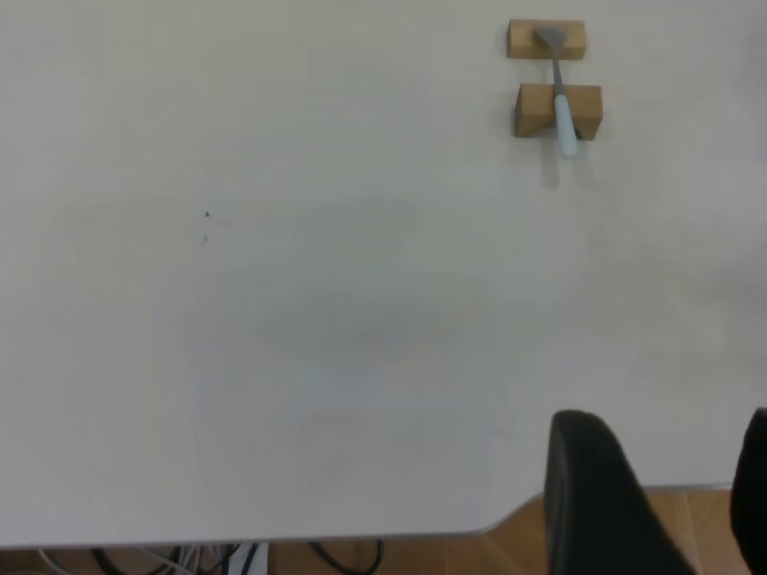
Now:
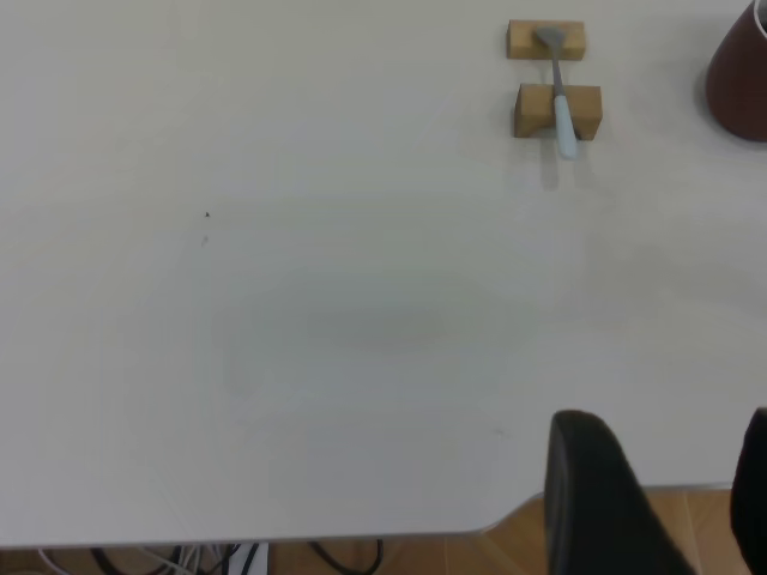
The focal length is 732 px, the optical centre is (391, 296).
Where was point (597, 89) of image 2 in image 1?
[597, 88]
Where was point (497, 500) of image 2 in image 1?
[497, 500]
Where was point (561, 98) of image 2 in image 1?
[561, 98]
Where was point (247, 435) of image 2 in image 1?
[246, 435]
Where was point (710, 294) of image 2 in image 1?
[710, 294]
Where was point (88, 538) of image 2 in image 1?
[87, 538]
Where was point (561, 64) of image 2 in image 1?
[561, 63]
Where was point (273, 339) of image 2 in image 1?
[273, 339]
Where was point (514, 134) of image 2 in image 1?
[515, 134]
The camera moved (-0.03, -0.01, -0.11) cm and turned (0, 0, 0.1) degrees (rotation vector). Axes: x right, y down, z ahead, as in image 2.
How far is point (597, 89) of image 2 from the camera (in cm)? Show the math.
Match in image 1: (597, 88)
Lens distortion: small
With the camera's turn undone = (597, 88) rotated by (0, 0, -0.1) degrees = (597, 88)
Shift in y = 88 - 89 = -1 px, too small to triangulate
Depth by eye ≈ 56.5 cm
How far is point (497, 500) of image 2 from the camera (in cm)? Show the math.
Match in image 1: (497, 500)
Lens distortion: small
With the camera's turn undone = (497, 500) rotated by (0, 0, -0.1) degrees = (497, 500)
Shift in x = 497 - 497 = 0 px, too small to triangulate
Depth by eye ≈ 45.7 cm
